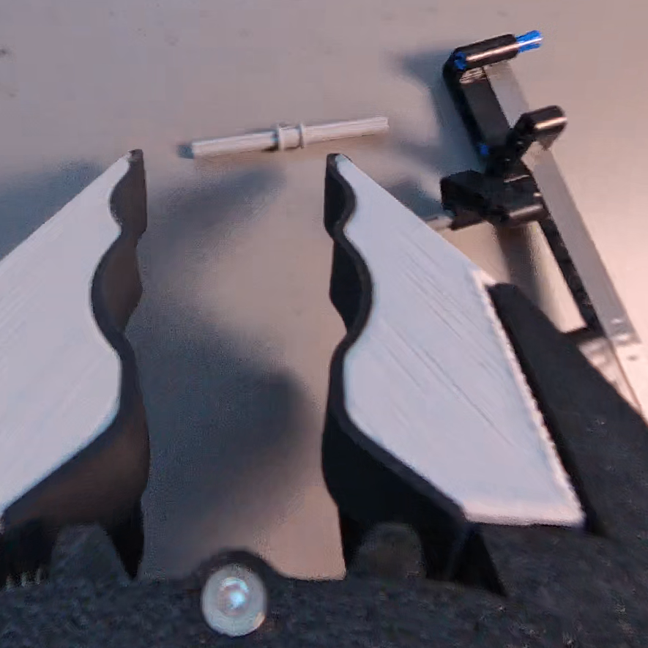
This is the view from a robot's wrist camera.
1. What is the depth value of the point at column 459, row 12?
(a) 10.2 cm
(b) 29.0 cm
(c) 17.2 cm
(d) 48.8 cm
c
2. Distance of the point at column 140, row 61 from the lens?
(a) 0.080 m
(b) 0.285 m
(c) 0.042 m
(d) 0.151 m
d
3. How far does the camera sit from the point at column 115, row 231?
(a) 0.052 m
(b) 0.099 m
b
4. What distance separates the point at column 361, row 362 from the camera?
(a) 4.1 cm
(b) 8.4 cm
b
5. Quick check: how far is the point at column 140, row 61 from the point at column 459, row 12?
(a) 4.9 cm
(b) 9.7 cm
b
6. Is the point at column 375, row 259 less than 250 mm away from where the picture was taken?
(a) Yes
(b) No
a
